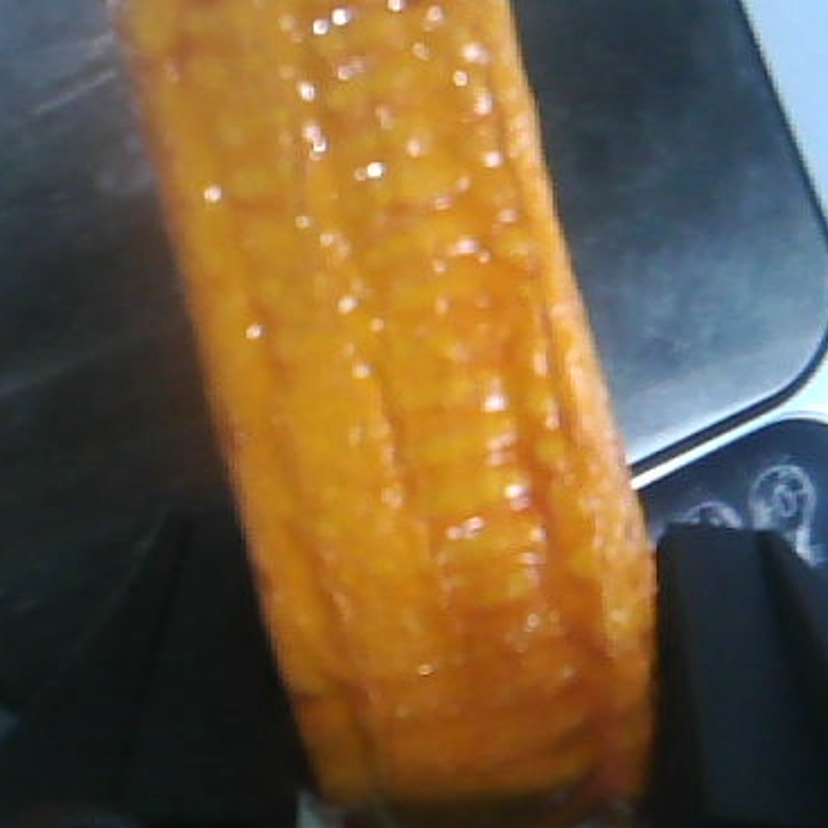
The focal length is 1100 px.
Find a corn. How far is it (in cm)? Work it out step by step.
Location: (407, 386)
Edge pixels: (207, 392), (576, 297)
Apparent span = √((576 - 207)² + (392 - 297)²) = 381 px
Actual span ≈ 3.0 cm
Depth = focal length · actual span / apparent span = 1100 · 3.0 / 381 = 8.7 cm
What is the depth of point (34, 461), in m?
0.139
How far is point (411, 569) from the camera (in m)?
0.083
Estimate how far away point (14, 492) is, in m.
0.138
